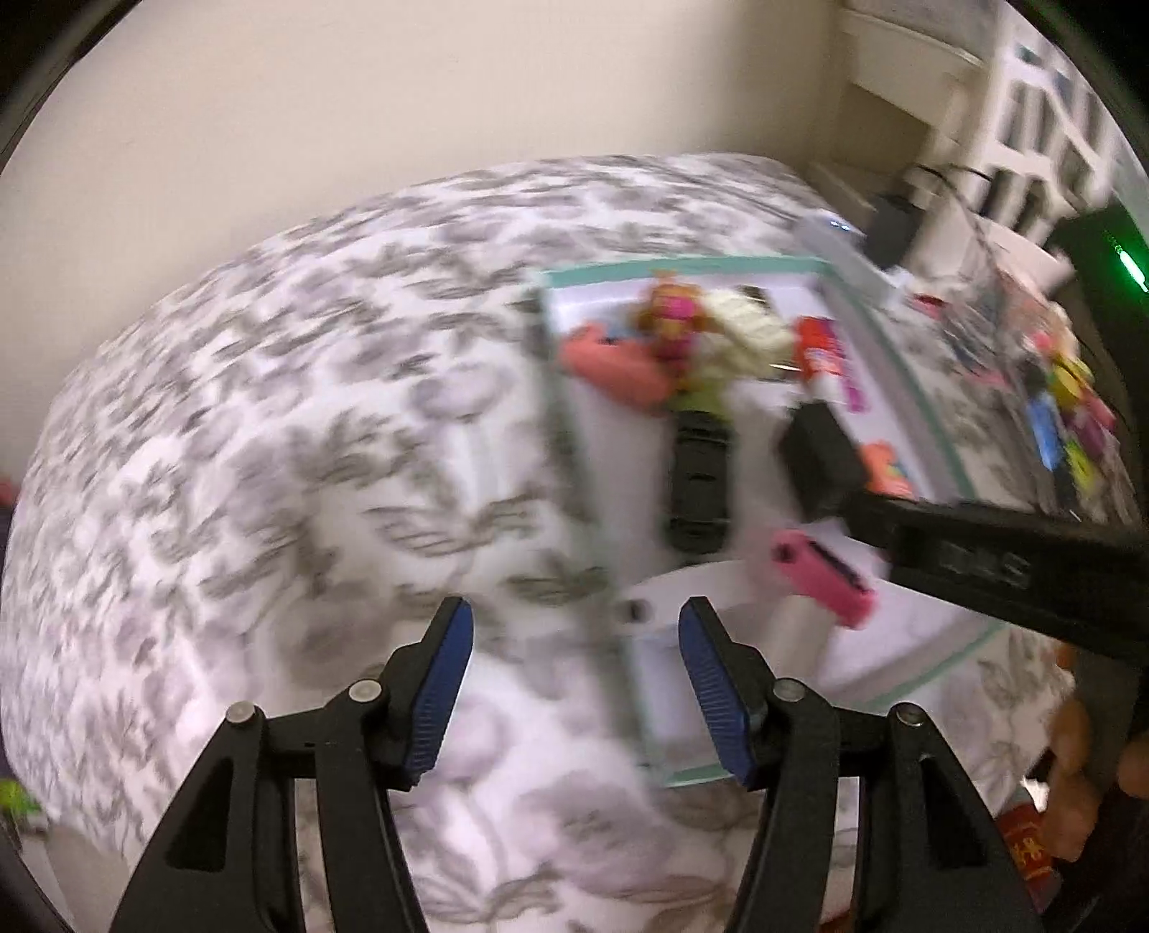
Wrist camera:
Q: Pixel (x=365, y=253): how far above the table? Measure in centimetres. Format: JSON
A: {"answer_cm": 0.0}
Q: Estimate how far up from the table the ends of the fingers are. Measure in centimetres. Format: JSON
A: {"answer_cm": 7.1}
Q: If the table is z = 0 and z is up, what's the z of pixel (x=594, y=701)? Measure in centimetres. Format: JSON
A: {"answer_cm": 0.0}
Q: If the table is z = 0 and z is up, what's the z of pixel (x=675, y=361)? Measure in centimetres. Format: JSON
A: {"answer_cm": 3.0}
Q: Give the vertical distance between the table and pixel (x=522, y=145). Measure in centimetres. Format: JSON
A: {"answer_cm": 1.8}
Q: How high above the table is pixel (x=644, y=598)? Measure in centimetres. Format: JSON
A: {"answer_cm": 4.2}
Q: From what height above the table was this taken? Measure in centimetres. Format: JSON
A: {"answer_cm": 20.4}
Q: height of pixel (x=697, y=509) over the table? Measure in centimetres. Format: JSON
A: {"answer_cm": 2.8}
